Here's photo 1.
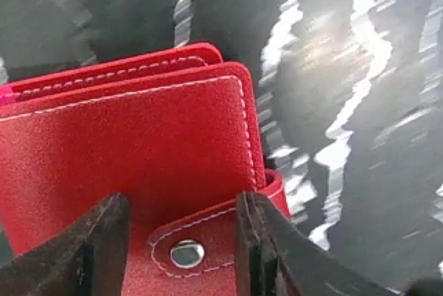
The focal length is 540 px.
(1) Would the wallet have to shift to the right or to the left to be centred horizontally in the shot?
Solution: right
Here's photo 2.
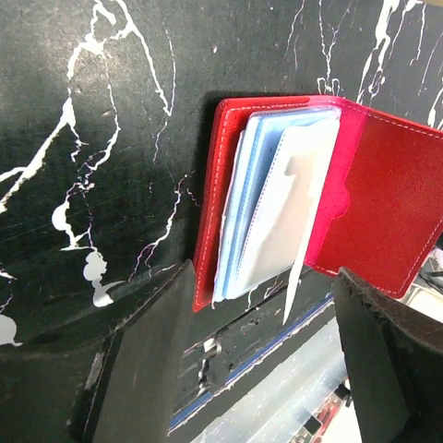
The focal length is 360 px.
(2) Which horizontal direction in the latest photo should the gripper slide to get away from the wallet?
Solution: left
